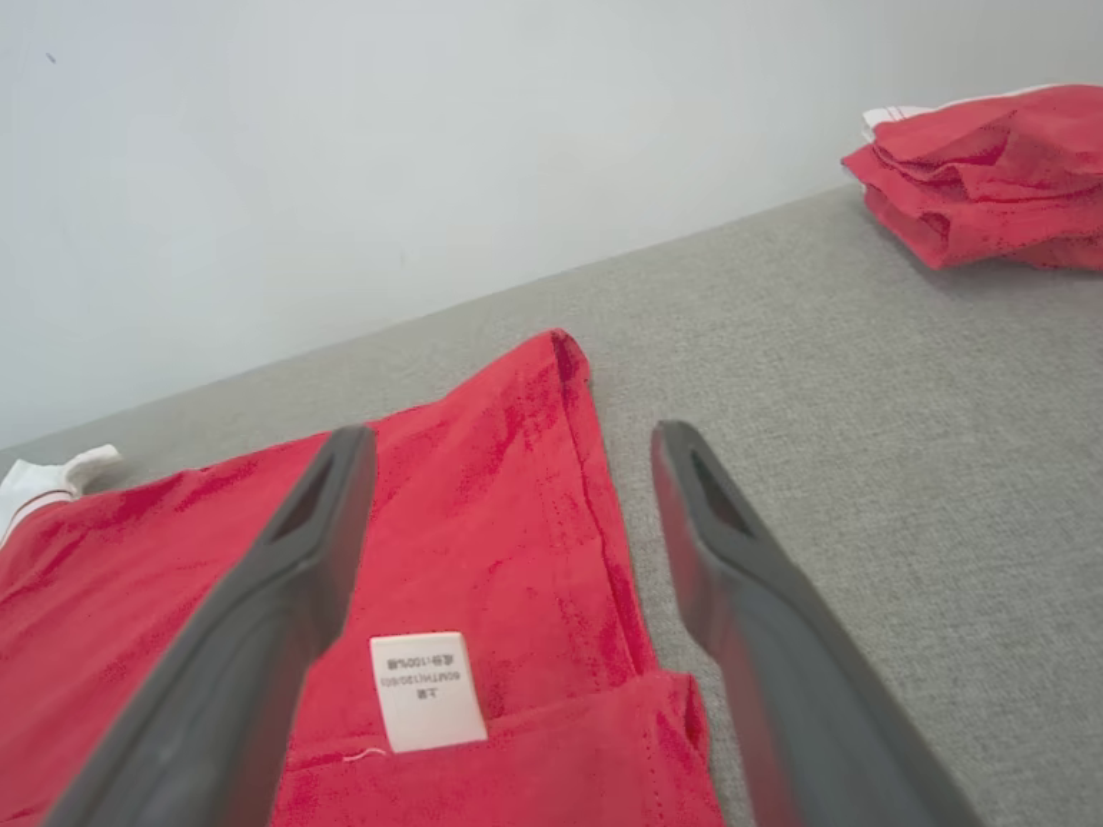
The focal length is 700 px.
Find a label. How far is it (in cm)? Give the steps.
Pixel: (429, 693)
Opposite edges: (377, 697), (473, 681)
Apparent size = √((473 - 377)² + (697 - 681)²) = 97 px
Physical size ≈ 2.5 cm
Distance = focal length × physical size / apparent size = 700 × 2.5 / 97 = 18.0 cm
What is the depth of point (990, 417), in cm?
22.6
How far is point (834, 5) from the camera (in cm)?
50.5
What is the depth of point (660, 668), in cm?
18.7
